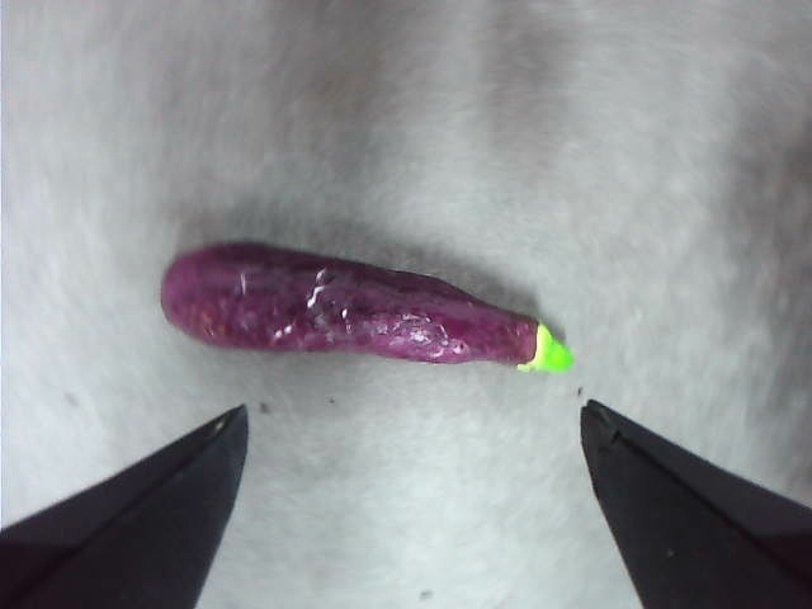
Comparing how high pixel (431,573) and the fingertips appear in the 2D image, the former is lower.
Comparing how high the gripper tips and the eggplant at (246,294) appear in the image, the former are lower.
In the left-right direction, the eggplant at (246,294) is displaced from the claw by 0.059 metres left.
